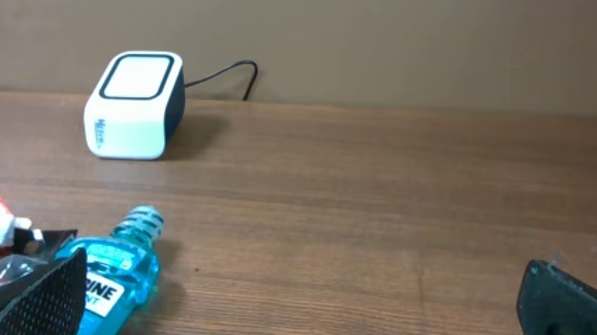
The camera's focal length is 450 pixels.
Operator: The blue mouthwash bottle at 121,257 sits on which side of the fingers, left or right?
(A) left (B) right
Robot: A
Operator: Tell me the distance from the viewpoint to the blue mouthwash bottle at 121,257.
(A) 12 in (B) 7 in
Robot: A
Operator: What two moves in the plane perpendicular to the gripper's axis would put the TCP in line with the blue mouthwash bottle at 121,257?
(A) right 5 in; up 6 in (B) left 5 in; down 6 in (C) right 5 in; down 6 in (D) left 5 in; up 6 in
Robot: B
